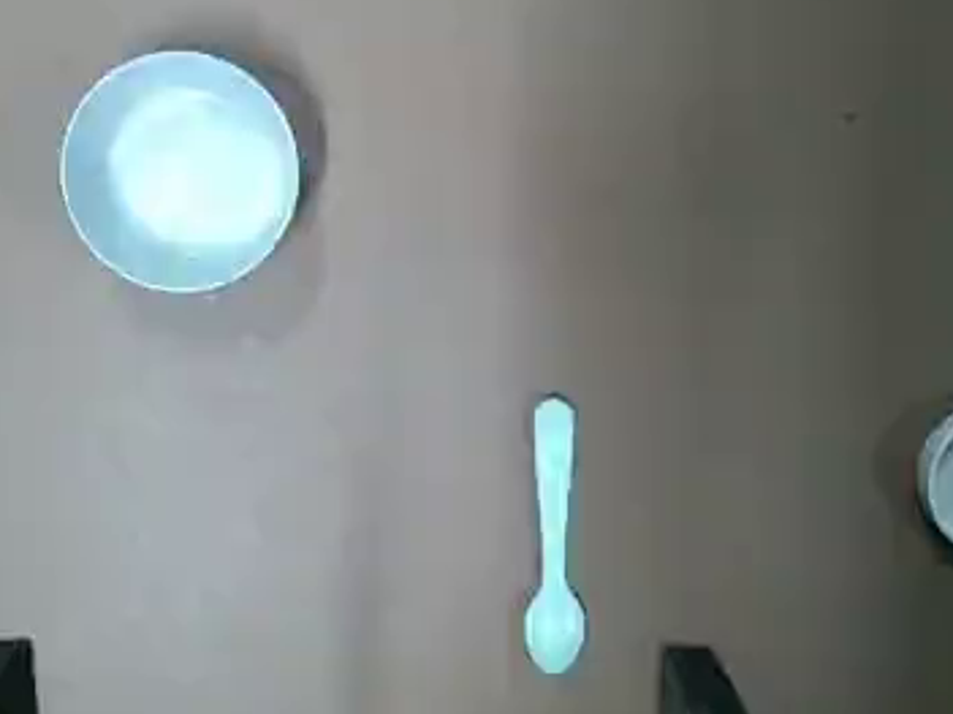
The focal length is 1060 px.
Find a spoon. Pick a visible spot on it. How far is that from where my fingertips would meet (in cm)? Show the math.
Where the fingertips would meet: at (353, 660), depth ≈ 15.6 cm
Spoon: at (549, 536), depth ≈ 59.4 cm
Ahead = object depth − fingertip depth = 59.4 − 15.6 = 43.8 cm
Right of the fingertips ≈ 8.7 cm
Down from the fingertips ≈ 7.2 cm
Total distance = √(ahead² + right² + down²) = √(43.8² + 8.7² + 7.2²) = 45.2 cm
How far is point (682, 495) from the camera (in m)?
0.593
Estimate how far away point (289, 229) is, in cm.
57.5
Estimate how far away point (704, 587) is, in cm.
60.0
